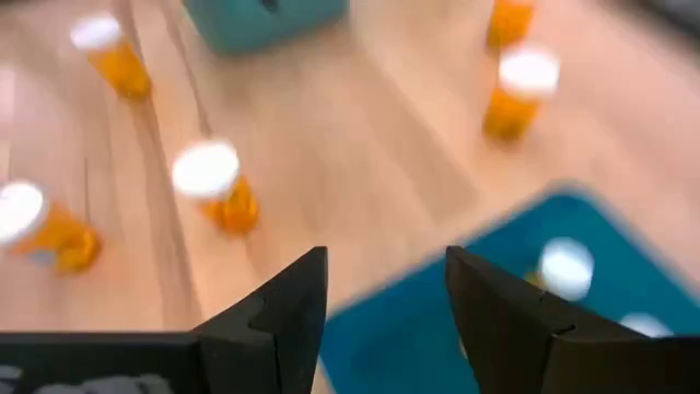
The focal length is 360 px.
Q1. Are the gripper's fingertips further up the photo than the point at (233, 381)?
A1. yes

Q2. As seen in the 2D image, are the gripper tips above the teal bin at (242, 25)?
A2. no

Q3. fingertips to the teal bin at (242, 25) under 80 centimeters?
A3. yes

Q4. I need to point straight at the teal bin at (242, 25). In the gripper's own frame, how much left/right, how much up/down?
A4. left: 12.6 centimeters / up: 9.5 centimeters

